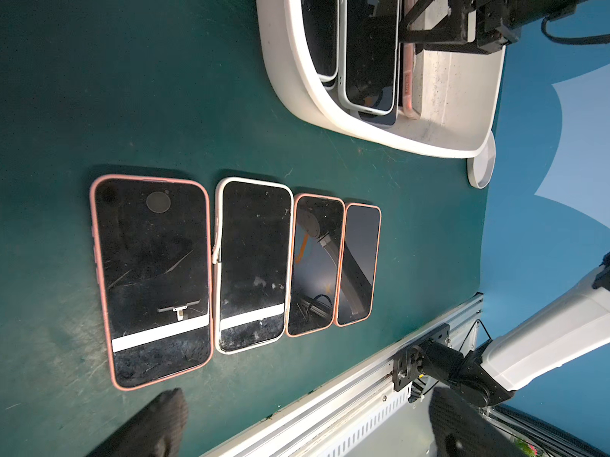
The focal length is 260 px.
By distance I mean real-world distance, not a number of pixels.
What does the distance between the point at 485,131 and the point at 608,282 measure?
0.22 m

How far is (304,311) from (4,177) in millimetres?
251

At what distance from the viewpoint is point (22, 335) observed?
0.16 meters

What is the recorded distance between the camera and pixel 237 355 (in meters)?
0.25

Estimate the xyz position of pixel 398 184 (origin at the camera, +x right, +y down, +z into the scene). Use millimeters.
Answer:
(137, -60, 379)

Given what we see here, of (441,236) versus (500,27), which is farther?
(441,236)

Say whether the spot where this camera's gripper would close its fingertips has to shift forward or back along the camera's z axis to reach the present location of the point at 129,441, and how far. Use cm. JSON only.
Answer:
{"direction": "back", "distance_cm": 2.5}

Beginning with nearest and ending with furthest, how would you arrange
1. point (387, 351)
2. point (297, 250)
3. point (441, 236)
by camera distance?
1. point (297, 250)
2. point (387, 351)
3. point (441, 236)

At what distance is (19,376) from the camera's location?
158mm

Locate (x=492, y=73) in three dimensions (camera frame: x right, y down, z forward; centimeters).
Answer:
(25.5, -19.7, 35.5)

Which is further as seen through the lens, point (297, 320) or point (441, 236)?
point (441, 236)

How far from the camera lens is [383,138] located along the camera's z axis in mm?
229

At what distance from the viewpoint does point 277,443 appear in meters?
0.29

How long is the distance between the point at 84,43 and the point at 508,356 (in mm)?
526

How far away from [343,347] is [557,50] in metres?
0.68

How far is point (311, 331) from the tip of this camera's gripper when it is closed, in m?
0.22

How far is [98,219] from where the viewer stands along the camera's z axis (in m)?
0.17

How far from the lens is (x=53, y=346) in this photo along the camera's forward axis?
0.17 metres

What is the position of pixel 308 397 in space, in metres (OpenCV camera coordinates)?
(0.005, 0.206, 0.321)

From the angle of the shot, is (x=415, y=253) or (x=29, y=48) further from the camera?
(x=415, y=253)

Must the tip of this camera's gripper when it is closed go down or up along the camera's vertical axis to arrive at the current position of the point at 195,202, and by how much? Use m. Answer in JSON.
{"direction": "up", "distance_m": 0.075}

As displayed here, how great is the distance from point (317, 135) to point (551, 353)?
0.38m

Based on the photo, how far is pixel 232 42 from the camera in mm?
217

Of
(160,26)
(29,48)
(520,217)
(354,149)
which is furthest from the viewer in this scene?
(520,217)

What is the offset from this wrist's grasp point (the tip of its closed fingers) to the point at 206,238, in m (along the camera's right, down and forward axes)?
(-0.084, -0.047, 0.122)

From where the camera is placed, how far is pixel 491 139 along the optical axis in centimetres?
53.4

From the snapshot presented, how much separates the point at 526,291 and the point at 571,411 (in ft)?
0.84
